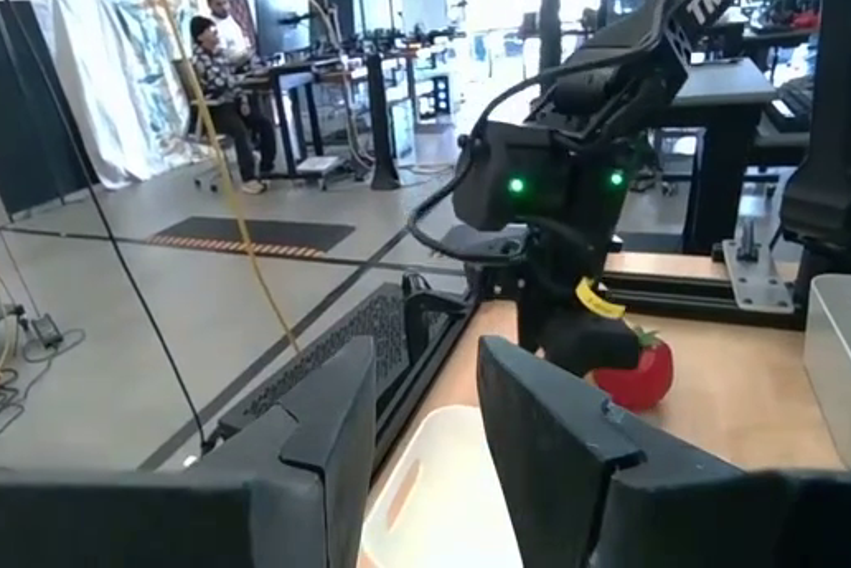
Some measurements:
Measured against the claw, the white tray near (x=449, y=529) lies right.
In the wrist camera image, pointing straight at the white tray near (x=449, y=529) requires the gripper to move down.
The remaining forward travel before the fingers are even with the white tray near (x=449, y=529) is 20.0 cm.
